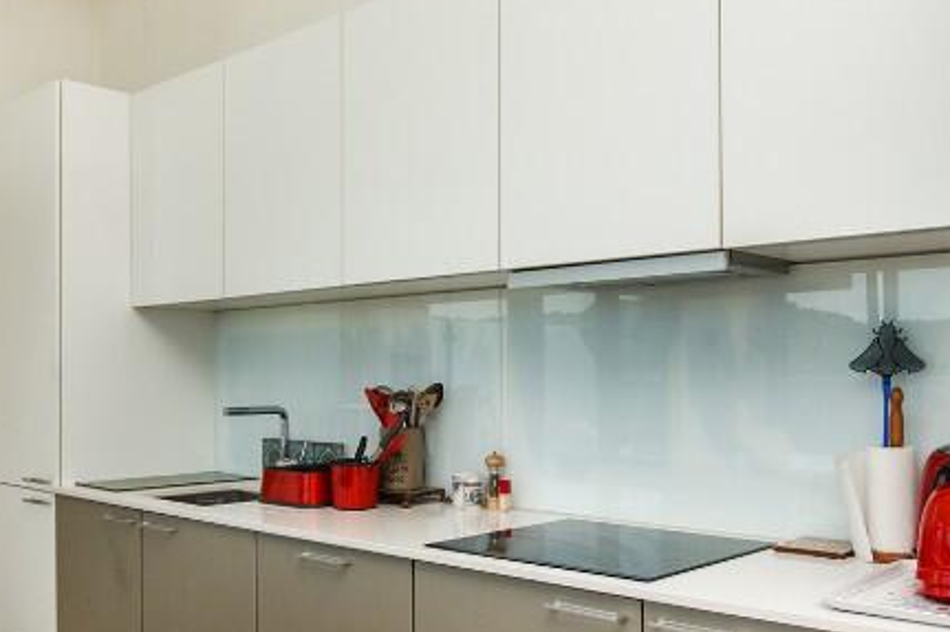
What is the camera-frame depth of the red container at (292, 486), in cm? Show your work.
Edge pixels: (260, 487), (332, 486)
Real size across the view ≈ 22.2 cm
Size in pixels = √((332 - 260)² + (487 - 486)²) = 72 px
Focal length ≈ 940 px
Distance = focal length × real size / size in pixels = 940 × 22.2 / 72 = 289.8 cm
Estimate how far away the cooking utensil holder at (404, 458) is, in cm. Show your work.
Edge pixels: (405, 430), (402, 499)
Real size across the view ≈ 21.2 cm
Size in pixels = √((405 - 402)² + (499 - 430)²) = 69 px
Distance = focal length × real size / size in pixels = 940 × 21.2 / 69 = 288.8 cm
